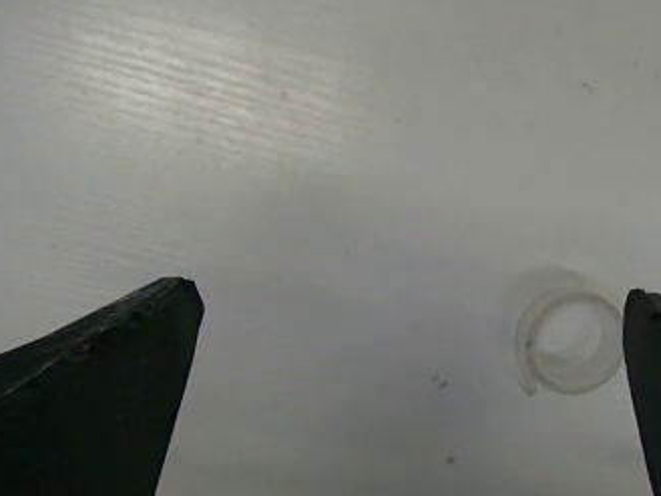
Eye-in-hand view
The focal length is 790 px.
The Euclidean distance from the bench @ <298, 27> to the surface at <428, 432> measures 203 mm.
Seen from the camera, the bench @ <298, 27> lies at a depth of 363 mm.
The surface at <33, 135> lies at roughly 364 mm from the camera.
